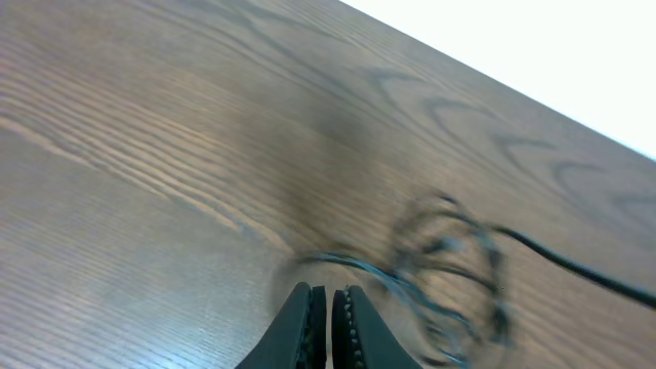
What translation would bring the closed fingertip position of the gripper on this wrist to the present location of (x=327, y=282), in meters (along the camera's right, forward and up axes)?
(-0.002, 0.250, -0.067)

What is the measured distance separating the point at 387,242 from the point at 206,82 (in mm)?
278

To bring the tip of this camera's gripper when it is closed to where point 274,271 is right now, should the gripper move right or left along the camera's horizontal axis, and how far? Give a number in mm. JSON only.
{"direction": "left", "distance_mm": 56}

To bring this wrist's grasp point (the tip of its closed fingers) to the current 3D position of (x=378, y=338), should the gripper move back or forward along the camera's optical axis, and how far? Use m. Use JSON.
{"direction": "back", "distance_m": 0.031}

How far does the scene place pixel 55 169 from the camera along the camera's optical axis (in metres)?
0.319

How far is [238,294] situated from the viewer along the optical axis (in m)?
0.322

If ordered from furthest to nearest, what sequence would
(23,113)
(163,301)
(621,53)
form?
(621,53) > (23,113) > (163,301)

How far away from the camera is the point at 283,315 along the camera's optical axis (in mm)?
74

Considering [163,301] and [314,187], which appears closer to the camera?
[163,301]

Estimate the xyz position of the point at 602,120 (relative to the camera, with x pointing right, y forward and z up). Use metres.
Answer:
(0.411, 0.499, 0.098)

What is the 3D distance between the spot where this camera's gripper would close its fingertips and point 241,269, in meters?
0.255

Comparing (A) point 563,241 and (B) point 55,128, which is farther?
(A) point 563,241

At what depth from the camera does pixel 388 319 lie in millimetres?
348

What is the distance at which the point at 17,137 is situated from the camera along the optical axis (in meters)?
0.321

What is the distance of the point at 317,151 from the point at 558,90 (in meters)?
0.370

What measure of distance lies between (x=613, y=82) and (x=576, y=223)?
196mm

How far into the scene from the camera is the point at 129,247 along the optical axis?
1.026 ft

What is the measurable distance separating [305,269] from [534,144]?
37.1 centimetres

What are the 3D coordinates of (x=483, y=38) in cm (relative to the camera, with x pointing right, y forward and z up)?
(20.6, 44.7, 19.8)

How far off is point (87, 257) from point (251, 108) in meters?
0.221

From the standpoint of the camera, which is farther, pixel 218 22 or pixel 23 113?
pixel 218 22

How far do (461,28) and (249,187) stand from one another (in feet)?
1.147

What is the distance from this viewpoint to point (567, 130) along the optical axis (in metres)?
0.497

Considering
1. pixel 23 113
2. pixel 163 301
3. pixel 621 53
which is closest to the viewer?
pixel 163 301

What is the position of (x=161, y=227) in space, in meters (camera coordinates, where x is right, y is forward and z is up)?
(-0.166, 0.325, -0.041)

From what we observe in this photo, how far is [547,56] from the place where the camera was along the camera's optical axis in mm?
441

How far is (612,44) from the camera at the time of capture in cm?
40.1
